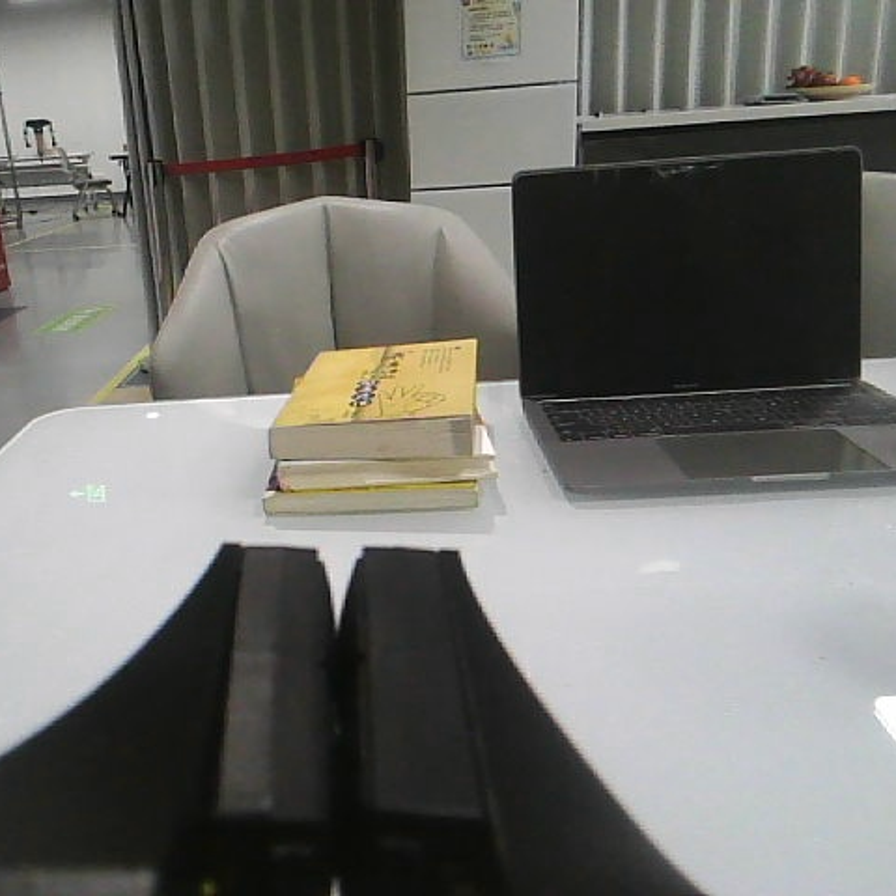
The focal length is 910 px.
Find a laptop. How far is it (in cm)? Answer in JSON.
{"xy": [686, 284], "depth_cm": 81.7}
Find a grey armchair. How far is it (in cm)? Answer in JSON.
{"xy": [292, 280], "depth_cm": 119.2}
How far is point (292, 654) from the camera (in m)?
0.09
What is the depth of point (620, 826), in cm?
7.0
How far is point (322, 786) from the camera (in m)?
0.07
